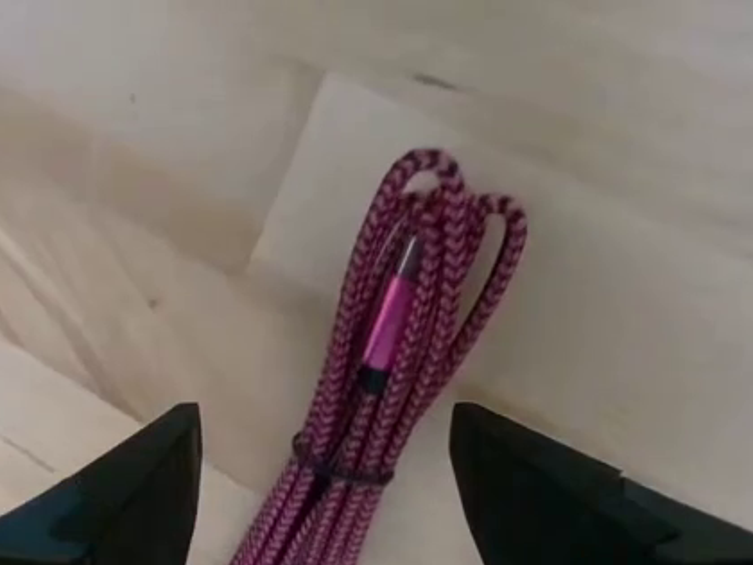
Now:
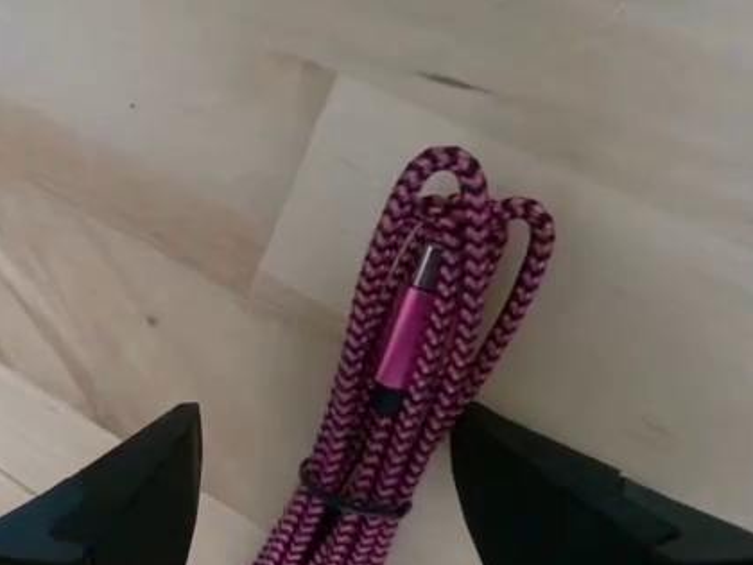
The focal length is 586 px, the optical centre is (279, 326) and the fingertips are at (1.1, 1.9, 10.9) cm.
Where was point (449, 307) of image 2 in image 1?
[429, 295]
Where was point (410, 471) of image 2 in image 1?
[393, 444]
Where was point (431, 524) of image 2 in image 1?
[410, 490]
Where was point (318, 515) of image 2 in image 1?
[308, 483]
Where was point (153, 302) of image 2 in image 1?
[154, 286]
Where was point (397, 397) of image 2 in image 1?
[381, 376]
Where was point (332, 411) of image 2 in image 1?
[322, 389]
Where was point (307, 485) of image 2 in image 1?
[299, 456]
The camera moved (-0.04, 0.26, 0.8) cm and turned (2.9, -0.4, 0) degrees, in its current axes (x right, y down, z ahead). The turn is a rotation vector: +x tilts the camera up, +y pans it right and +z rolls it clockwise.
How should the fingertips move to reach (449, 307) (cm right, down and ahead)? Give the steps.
In image 1: (429, 295)
Lens distortion: small
Without the rotation = (429, 295) rotated by (-2.9, 0.4, 0) degrees = (433, 325)
Shift in y = 325 - 307 = 18 px
Pixels from centre = 325 - 326 = -1 px
Depth = (focal length · move down - pixels from centre · move ahead) / shift = (586 · 0.26 - (-1) · 0.8) / 18 = (152.36 - (-0.8)) / 18 = 153.16 / 18 = 8.5 cm
Right of the camera = (x - centre x) · depth / focal length = (449 - 279) · 8.5 / 586 = 2.5 cm
Down from the camera = (y - centre y) · depth / focal length = (307 - 326) · 8.5 / 586 = -0.3 cm
From the fingertips = (right, down, depth) - fingertips = (2.5, -0.3, 8.5) - (1.1, 1.9, 10.9) = (1.4, -2.2, -2.4) cm
Between the fingers? no
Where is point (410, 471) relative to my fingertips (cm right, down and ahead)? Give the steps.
In image 1: (393, 444)
Lens distortion: small
Without the rotation = (393, 444) rotated by (-2.9, 0.4, 0) degrees = (399, 475)
Shift in x = 399 - 410 = -11 px
Pixels from centre = 399 - 279 = 120 px
Depth = (focal length · move right - pixels from centre · move ahead) / shift = (586 · (-0.04) - 120 · 0.8) / (-11) = (-23.44 - 96) / (-11) = -119.44 / (-11) = 10.9 cm
Right of the camera = (x - centre x) · depth / focal length = (410 - 279) · 10.9 / 586 = 2.4 cm
Down from the camera = (y - centre y) · depth / focal length = (471 - 326) · 10.9 / 586 = 2.7 cm
From the fingertips = (right, down, depth) - fingertips = (2.4, 2.7, 10.9) - (1.1, 1.9, 10.9) = (1.3, 0.8, 0.0) cm
Between the fingers? yes
